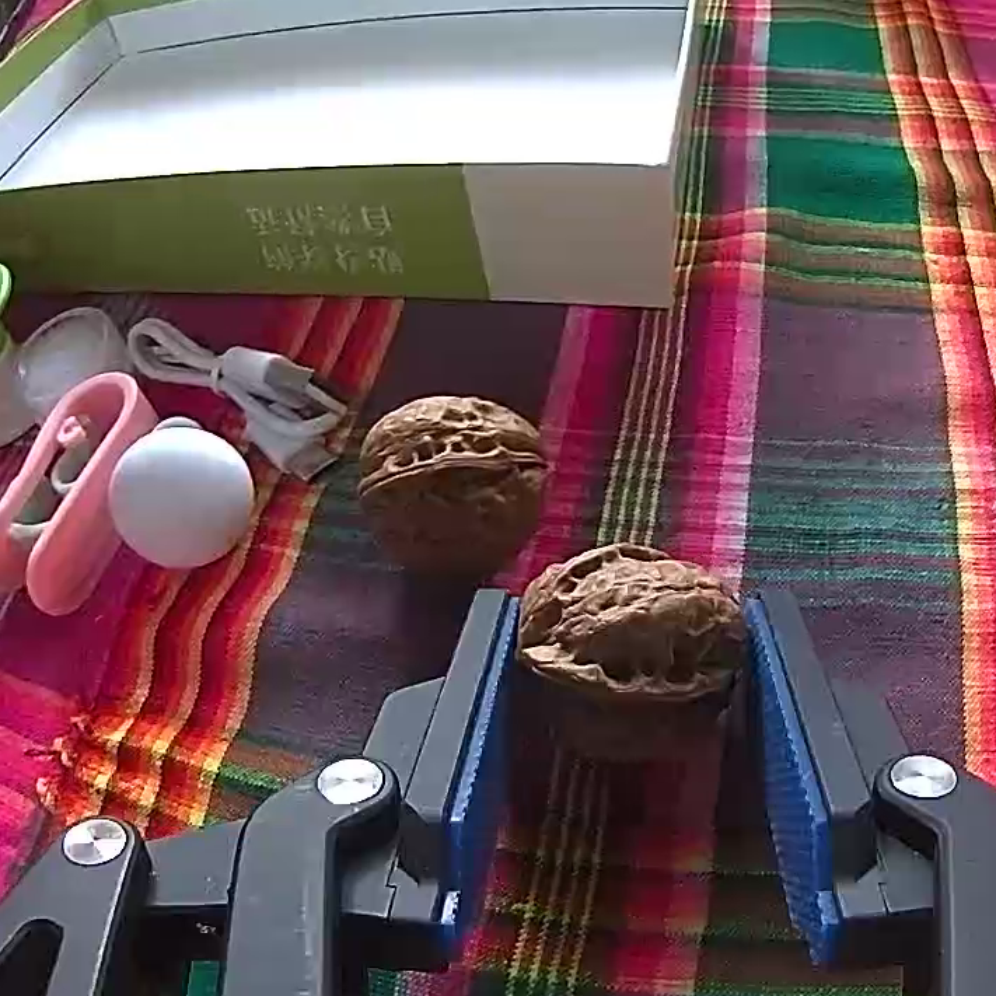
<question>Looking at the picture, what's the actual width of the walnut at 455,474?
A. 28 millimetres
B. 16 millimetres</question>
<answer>A</answer>
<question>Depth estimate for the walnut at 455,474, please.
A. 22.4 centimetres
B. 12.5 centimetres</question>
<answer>B</answer>
